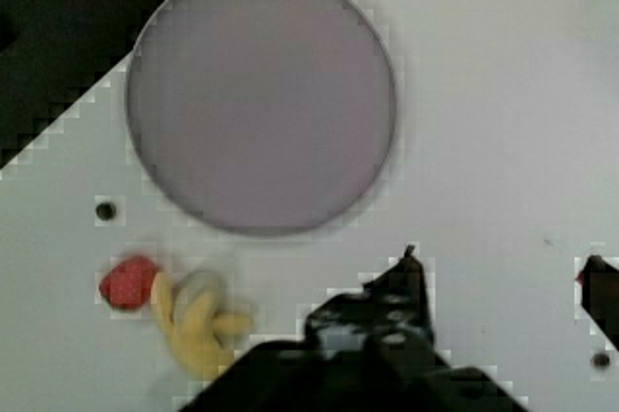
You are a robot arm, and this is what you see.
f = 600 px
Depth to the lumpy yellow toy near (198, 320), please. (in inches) approximately 21.0 in
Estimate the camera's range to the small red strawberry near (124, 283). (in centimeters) approximately 54.5 cm
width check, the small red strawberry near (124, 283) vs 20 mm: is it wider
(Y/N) Y
